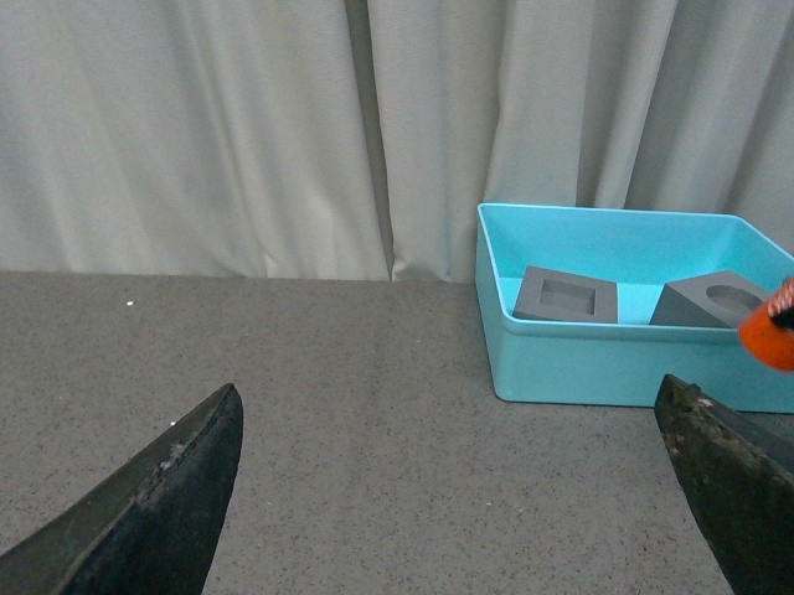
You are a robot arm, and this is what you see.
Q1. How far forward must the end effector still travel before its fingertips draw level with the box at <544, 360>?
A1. 267mm

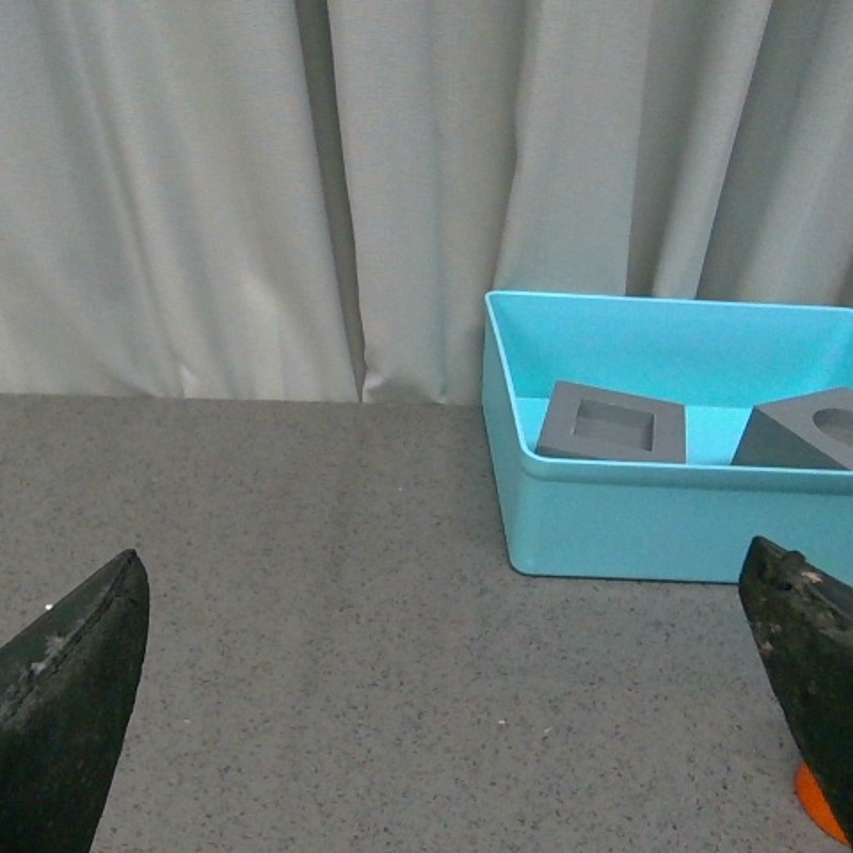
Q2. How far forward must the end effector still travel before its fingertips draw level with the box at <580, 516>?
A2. 267mm

